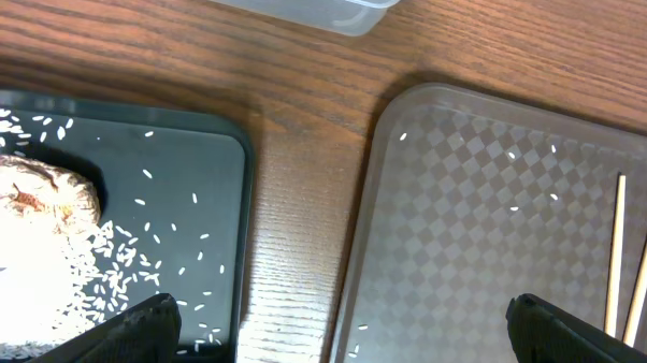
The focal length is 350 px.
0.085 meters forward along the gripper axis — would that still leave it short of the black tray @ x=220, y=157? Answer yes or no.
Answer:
yes
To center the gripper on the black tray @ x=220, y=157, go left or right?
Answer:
left
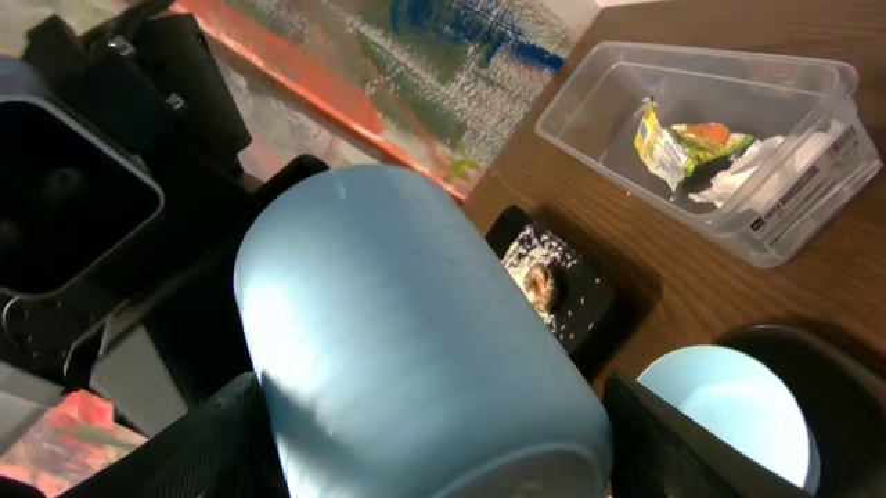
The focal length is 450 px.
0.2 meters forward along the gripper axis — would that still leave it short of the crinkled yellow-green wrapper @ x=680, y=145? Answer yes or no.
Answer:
yes
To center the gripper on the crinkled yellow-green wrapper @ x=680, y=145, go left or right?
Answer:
right
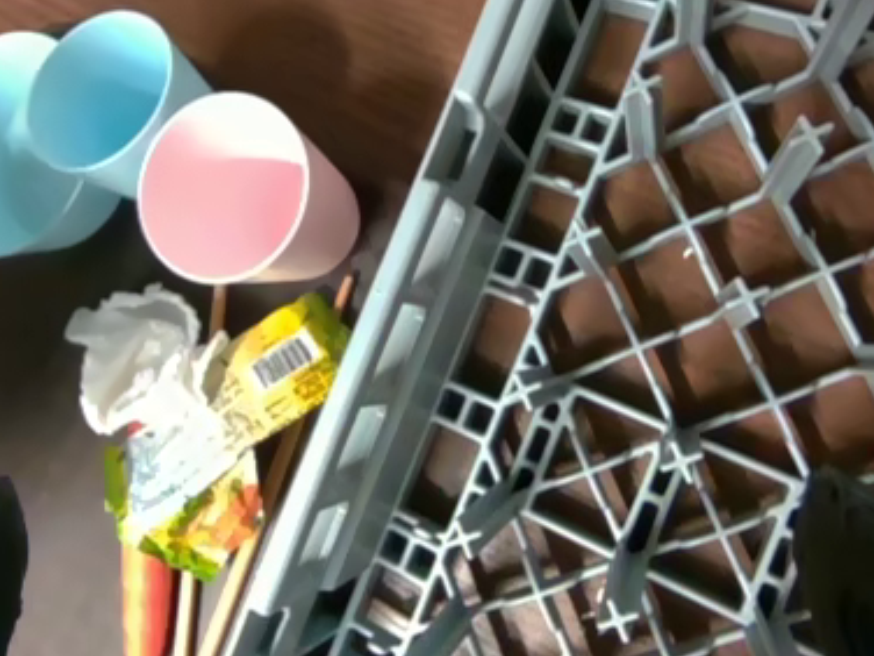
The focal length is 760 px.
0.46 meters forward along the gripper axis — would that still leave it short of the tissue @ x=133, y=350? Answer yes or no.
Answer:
no
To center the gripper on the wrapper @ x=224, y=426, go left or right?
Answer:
left
